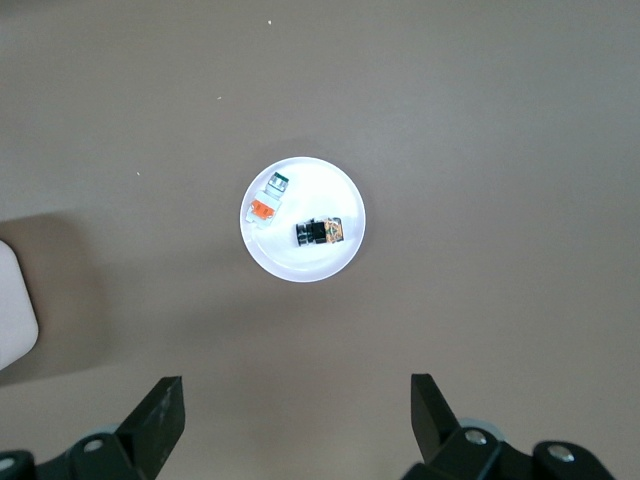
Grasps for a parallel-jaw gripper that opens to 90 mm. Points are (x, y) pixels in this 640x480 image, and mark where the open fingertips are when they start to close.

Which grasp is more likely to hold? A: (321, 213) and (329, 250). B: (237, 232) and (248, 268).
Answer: A

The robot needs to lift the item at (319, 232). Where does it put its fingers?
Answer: [[306, 213], [323, 251]]

